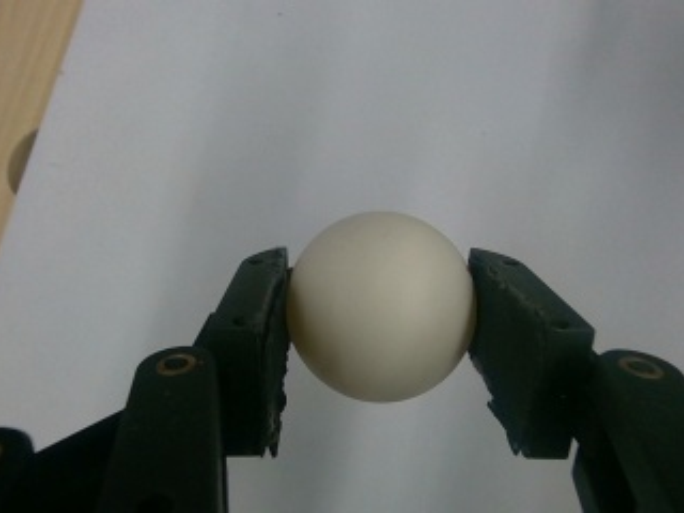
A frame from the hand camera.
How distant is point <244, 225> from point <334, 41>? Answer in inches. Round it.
4 inches

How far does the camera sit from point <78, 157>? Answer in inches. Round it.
10 inches

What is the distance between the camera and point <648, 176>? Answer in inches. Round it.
8 inches

